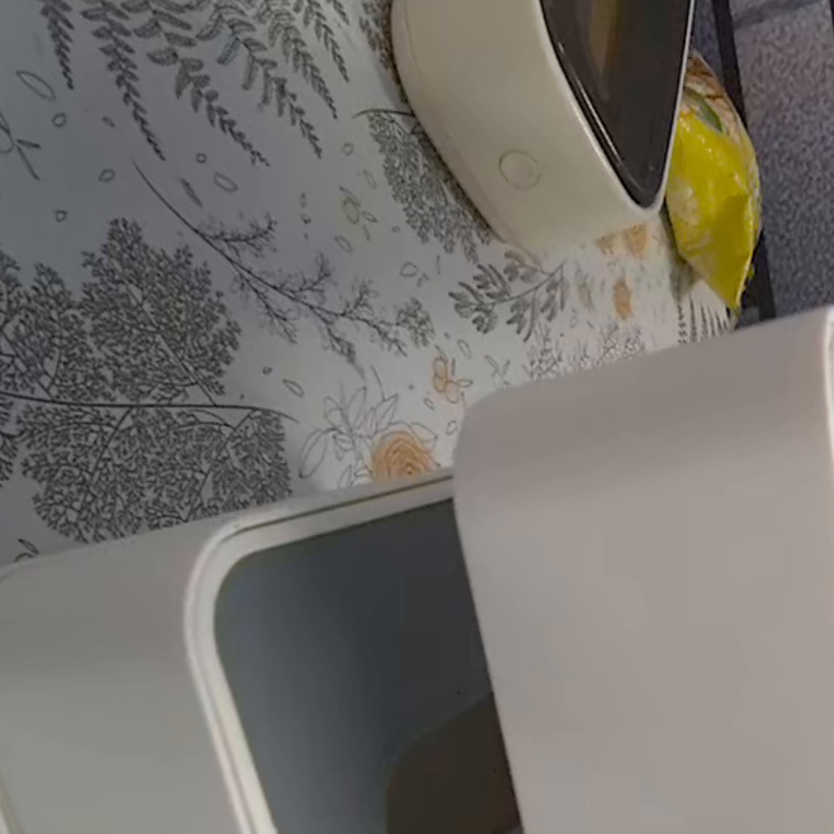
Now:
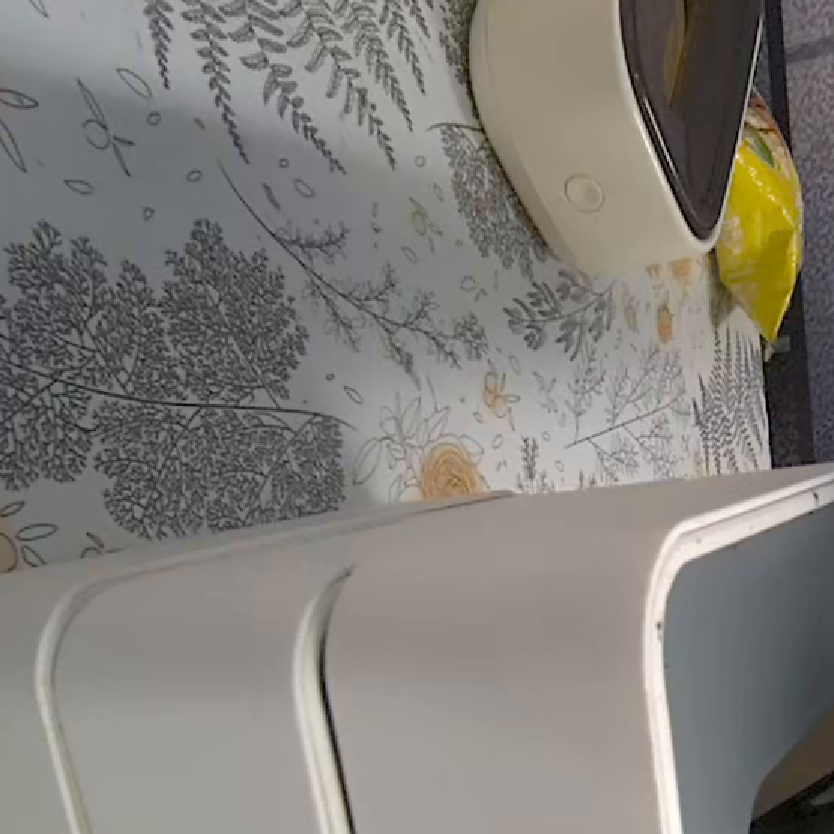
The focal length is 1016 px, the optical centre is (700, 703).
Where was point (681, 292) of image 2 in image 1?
[638, 267]
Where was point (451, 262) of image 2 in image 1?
[388, 248]
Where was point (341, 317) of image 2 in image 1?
[275, 310]
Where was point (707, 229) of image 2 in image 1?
[648, 194]
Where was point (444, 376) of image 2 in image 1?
[389, 364]
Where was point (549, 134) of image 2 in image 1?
[478, 111]
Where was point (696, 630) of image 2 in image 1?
moved
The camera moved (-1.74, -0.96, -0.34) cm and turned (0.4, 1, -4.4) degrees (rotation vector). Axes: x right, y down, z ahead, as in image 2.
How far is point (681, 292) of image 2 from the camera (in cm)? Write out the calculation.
In image 1: (638, 267)
Lens distortion: small, but non-square pixels can throw off triangulation
Estimated depth ≈ 59.7 cm
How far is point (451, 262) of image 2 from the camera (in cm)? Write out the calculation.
In image 1: (388, 248)
Lens distortion: small, but non-square pixels can throw off triangulation
Estimated depth ≈ 39.2 cm
